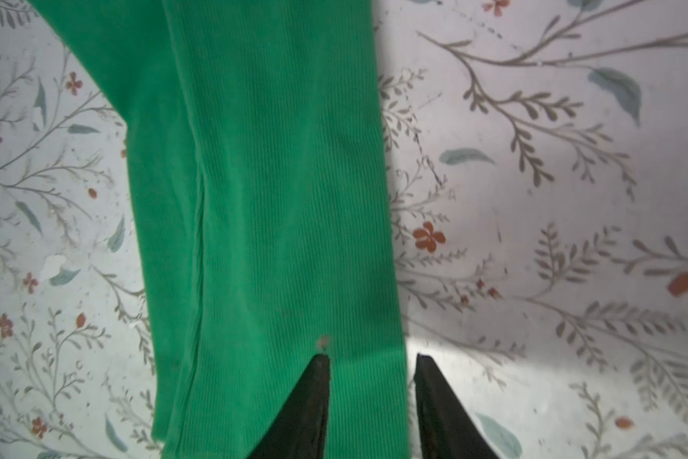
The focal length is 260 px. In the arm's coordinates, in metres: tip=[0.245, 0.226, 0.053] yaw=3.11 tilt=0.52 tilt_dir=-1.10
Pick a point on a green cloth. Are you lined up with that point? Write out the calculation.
Green cloth: at (235, 79)
Spot straight below the gripper: (390, 327)
Gap right in the image ≈ -0.074 m
Gap up in the image ≈ 0.115 m
Image right, in the arm's axes = (cos(yaw), sin(yaw)) = (cos(3.11), sin(3.11)) = (-1.000, 0.032)
Image up, in the arm's axes = (-sin(yaw), cos(yaw)) = (-0.032, -1.000)
Move = gap right × image right + gap up × image up = -0.074 × (-1.000, 0.032) + 0.115 × (-0.032, -1.000) = (0.070, -0.117) m
Target = tip + move = (0.245, 0.226) + (0.070, -0.117) = (0.315, 0.109) m
Distance to move = √(0.070² + (-0.117)²) = 0.136 m
Lined up (within 0.02 m)? 0.136 ≥ 0.02, so no
